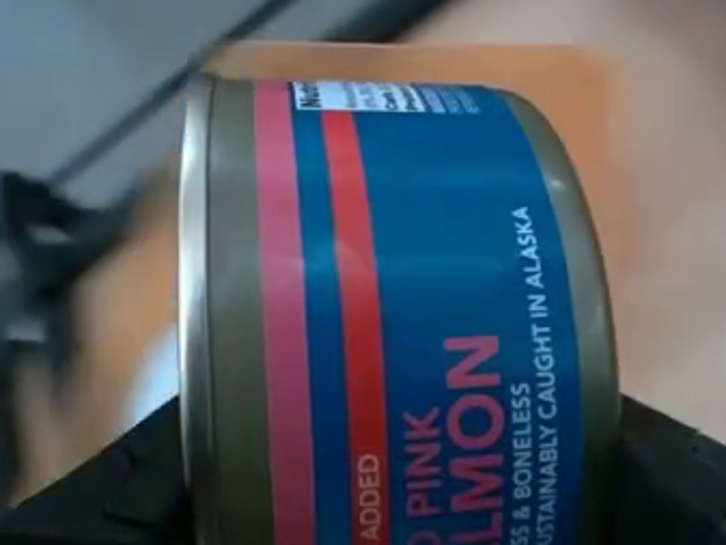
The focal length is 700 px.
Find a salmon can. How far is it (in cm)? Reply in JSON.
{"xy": [395, 354], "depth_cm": 6.7}
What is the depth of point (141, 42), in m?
1.73
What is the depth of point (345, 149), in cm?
7.7
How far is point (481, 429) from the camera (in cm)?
6.8
